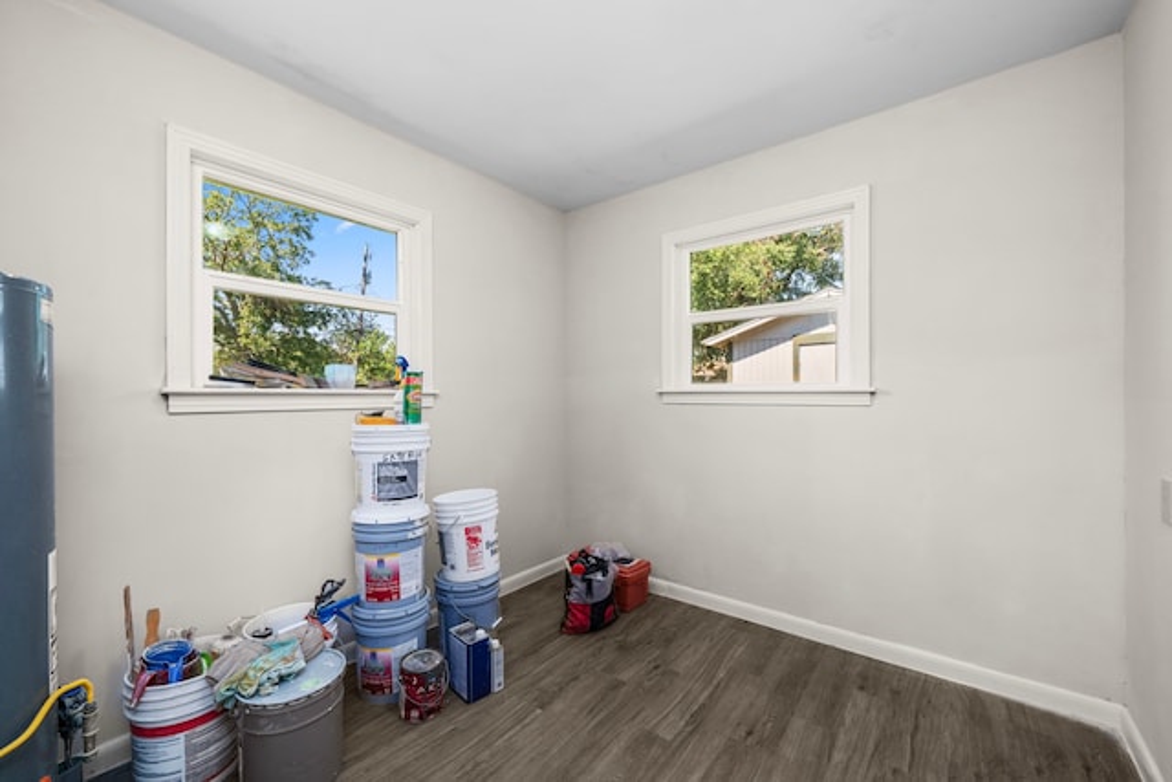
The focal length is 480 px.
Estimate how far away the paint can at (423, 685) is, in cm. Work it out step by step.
Opposite edges: (424, 648), (422, 721)
True size ~ 29.3 cm
Apparent size = sqrt((424 - 422)**2 + (721 - 648)**2) = 73 px
Depth = focal length * true size / apparent size = 480 * 29.3 / 73 = 192.7 cm
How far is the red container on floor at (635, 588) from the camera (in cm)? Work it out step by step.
Opposite edges: (634, 558), (629, 612)
True size ~ 32.7 cm
Apparent size = sqrt((634 - 629)**2 + (612 - 558)**2) = 54 px
Depth = focal length * true size / apparent size = 480 * 32.7 / 54 = 290.7 cm
